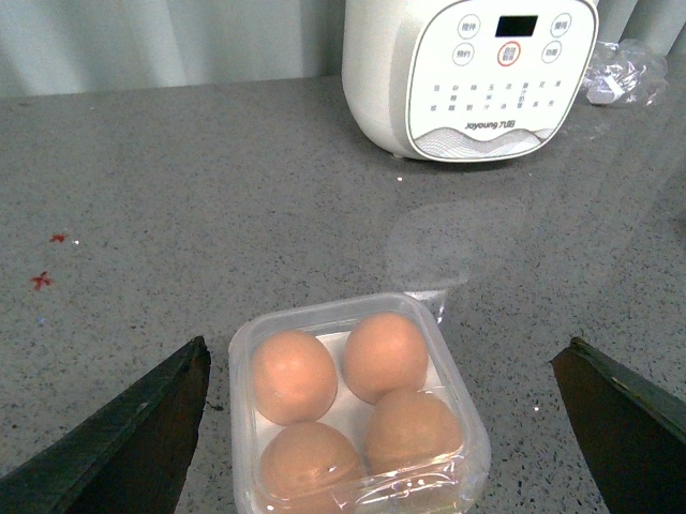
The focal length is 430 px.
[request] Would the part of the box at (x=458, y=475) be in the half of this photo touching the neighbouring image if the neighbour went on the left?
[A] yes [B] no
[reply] B
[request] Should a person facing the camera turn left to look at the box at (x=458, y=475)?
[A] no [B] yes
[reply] B
